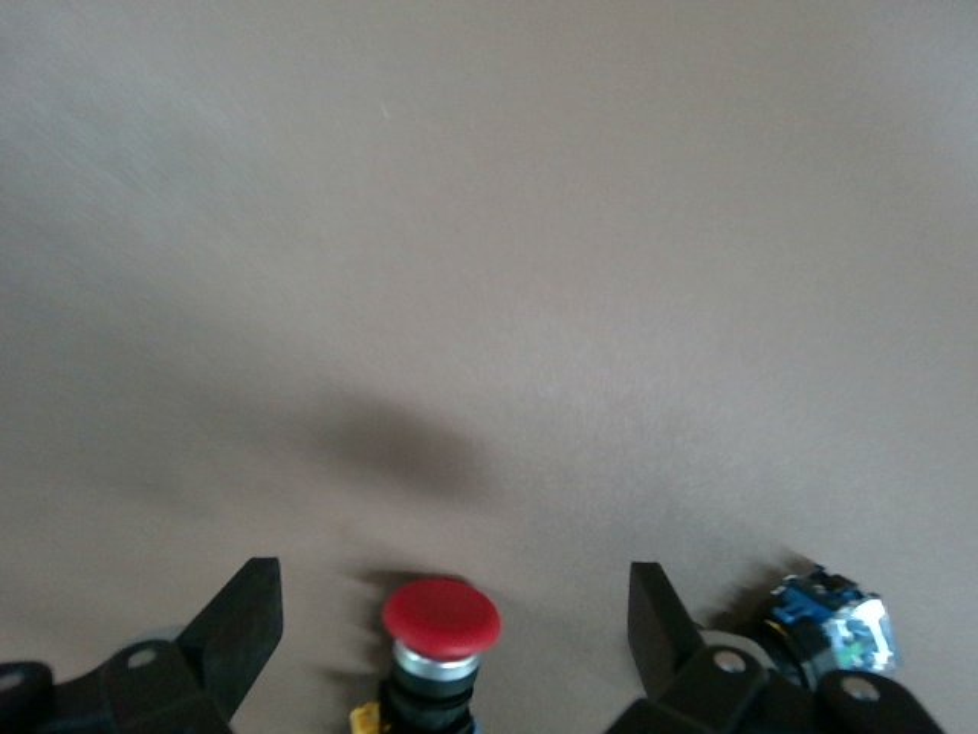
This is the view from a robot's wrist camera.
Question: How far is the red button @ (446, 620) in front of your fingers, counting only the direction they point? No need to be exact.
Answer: 2cm.

